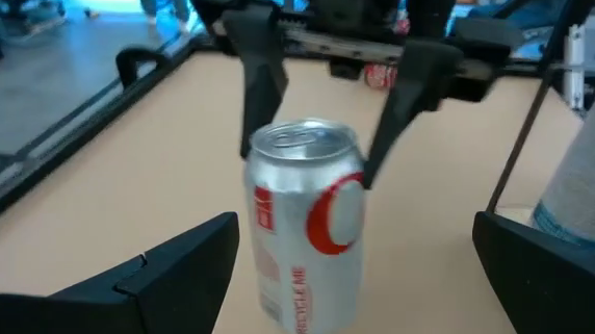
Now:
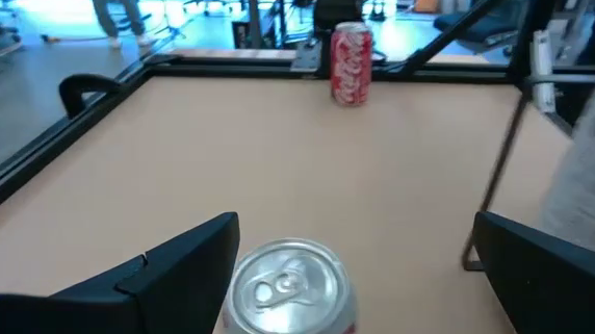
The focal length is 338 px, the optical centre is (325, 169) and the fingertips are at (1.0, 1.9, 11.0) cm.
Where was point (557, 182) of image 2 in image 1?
[565, 156]
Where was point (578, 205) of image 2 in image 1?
[583, 175]
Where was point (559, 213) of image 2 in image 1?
[565, 182]
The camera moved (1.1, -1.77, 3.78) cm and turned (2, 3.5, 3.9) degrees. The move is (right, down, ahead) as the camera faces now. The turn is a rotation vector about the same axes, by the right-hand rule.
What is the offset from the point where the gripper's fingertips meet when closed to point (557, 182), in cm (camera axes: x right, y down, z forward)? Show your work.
Match in image 1: (565, 156)
Lens distortion: small
Corrected for the turn = (565, 156) rotated by (-2, -3.5, -3.9) degrees = (534, 153)
Shift in y = 153 - 182 = -29 px
Pixels from centre = 153 - 169 = -16 px
Depth = (focal length · move down - pixels from centre · move ahead) / shift = (338 · (-1.77) - (-16) · 3.78) / (-29) = (-598.26 - (-60.48)) / (-29) = -537.78 / (-29) = 18.5 cm
Right of the camera = (x - centre x) · depth / focal length = (557 - 325) · 18.5 / 338 = 12.7 cm
Down from the camera = (y - centre y) · depth / focal length = (182 - 169) · 18.5 / 338 = 0.7 cm
Offset = (right, down, depth) - fingertips = (12.7, 0.7, 18.5) - (1.0, 1.9, 11.0) = (11.7, -1.2, 7.5) cm
If I closed now, would that point be between the fingertips? no
